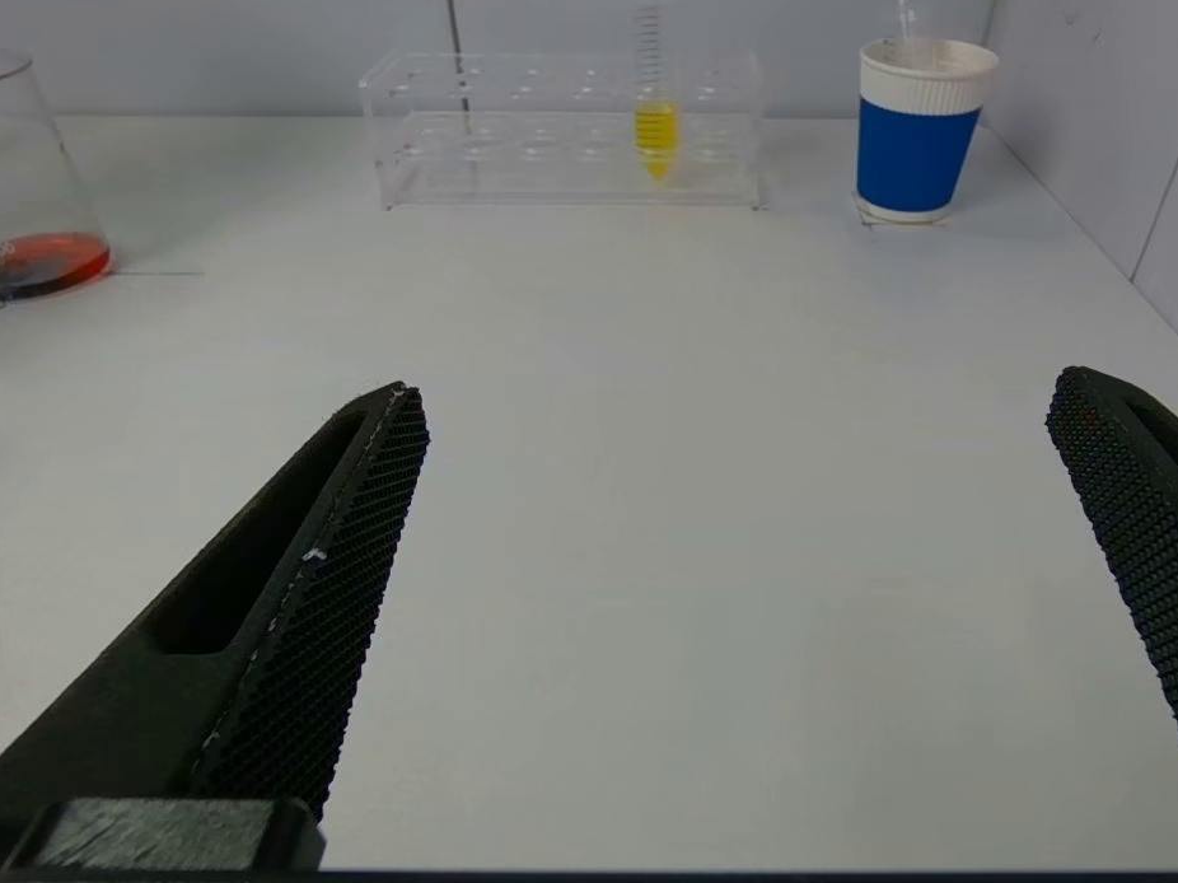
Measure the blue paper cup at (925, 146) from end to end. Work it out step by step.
True span ≈ 11.0 cm
Opposite edges: (923, 222), (930, 39)
Span in the image = √((930 - 923)² + (222 - 39)²) = 183 px
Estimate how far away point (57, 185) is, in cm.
41.7
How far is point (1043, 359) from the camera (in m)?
0.389
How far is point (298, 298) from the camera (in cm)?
42.6
